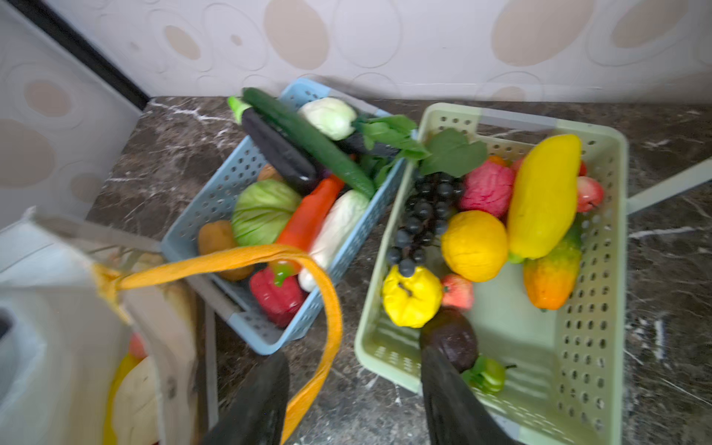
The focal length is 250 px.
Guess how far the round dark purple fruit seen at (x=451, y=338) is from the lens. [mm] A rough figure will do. about 245 mm
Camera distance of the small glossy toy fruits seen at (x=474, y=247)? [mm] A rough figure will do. about 257 mm
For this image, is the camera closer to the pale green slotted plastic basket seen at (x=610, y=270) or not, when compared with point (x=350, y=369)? yes
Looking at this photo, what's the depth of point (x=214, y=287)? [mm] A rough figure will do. about 299 mm
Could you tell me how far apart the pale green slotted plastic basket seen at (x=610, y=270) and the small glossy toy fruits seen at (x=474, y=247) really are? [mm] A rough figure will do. about 117 mm
